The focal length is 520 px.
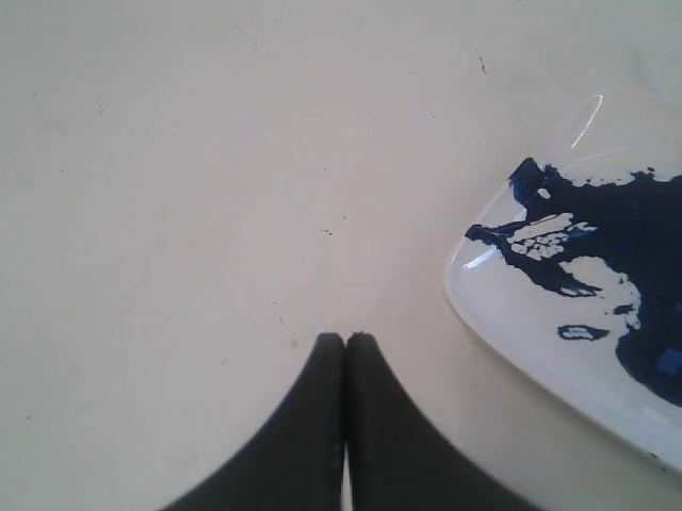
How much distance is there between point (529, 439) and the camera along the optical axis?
0.23 meters

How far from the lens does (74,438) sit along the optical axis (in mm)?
251

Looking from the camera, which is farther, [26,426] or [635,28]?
[635,28]

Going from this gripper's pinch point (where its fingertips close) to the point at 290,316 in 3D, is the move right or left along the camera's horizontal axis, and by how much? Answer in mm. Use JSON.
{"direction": "left", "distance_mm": 28}

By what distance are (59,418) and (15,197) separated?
19.2 centimetres

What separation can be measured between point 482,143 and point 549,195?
0.07 meters

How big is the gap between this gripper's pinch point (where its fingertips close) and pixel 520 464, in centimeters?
14.5

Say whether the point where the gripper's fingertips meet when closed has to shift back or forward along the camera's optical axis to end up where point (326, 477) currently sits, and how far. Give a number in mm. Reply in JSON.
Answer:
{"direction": "back", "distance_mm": 54}

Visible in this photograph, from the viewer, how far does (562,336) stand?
0.26 metres

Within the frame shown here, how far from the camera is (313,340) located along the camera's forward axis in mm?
274

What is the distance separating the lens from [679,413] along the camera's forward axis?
22.7 cm

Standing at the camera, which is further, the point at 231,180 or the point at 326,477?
the point at 231,180

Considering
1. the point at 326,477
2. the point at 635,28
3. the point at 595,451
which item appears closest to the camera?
the point at 326,477

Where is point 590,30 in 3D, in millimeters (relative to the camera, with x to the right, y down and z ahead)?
(225, -180, 474)

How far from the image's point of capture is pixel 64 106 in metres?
0.46

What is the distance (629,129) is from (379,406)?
34.0 centimetres

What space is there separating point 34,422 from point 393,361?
7.00 inches

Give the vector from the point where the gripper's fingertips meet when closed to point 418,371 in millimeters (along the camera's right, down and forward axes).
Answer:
(37, 36, 138)

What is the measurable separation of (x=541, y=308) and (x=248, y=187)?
204 millimetres

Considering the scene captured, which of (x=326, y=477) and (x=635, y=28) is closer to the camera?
(x=326, y=477)

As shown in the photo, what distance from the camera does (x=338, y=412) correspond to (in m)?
0.09

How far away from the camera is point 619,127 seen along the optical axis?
1.163 feet

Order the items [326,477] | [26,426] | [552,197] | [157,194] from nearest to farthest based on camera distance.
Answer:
1. [326,477]
2. [26,426]
3. [552,197]
4. [157,194]

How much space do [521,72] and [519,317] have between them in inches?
9.90

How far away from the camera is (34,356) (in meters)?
0.28

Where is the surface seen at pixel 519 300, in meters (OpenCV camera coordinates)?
(0.093, 0.036, 0.273)

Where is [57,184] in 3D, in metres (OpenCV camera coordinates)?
(-0.205, -0.034, 0.384)
